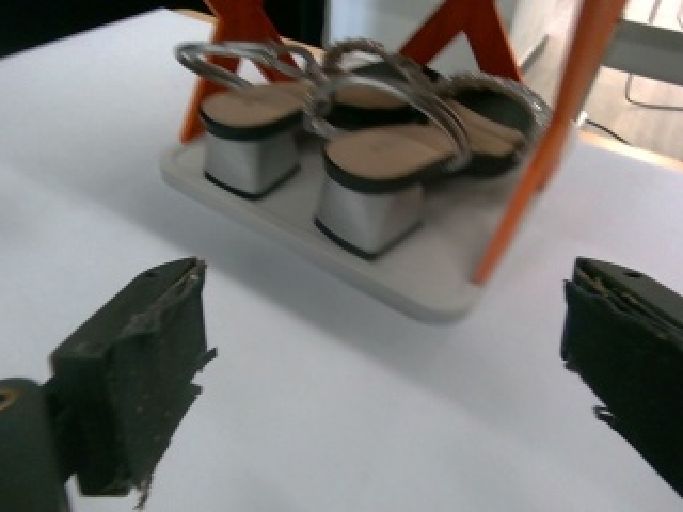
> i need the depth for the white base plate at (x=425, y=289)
The white base plate at (x=425, y=289) sits about 25.2 cm away.
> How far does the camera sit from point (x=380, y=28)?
Maybe 168.8 cm.
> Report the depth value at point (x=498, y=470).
Point (x=498, y=470) sits about 19.5 cm away.
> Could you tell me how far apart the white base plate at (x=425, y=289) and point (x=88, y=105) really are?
It's about 33.7 cm.
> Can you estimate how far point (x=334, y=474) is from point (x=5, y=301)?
It comes to 19.9 cm.
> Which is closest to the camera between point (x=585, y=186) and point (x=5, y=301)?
I'd say point (x=5, y=301).
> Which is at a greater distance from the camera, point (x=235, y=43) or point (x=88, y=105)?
Point (x=88, y=105).
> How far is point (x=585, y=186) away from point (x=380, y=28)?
Best guess: 155.7 cm.
